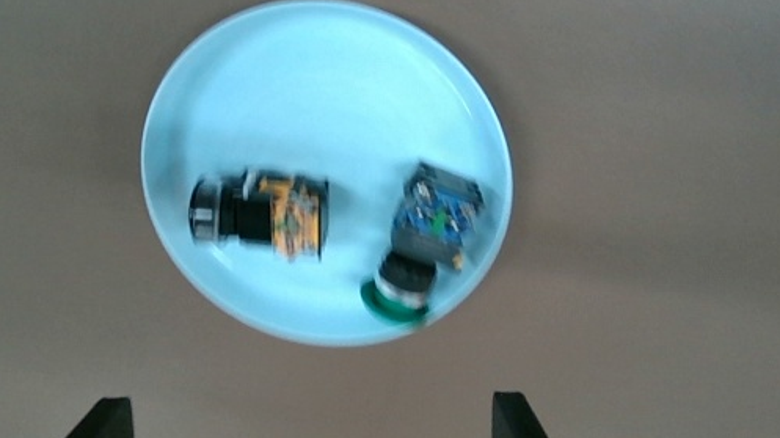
Q1. If a bug swapped left and right in a detector, which object would it wrongly call the left one, the orange switch located at (266, 214) or the small blue-and-green component located at (430, 234)?
Options: the orange switch | the small blue-and-green component
A1. the small blue-and-green component

Q2. Suppose the small blue-and-green component located at (430, 234) was accidentally set down in the orange switch located at (266, 214)'s spot. To return it, should it go left or right in this view?
Options: right | left
A2. right

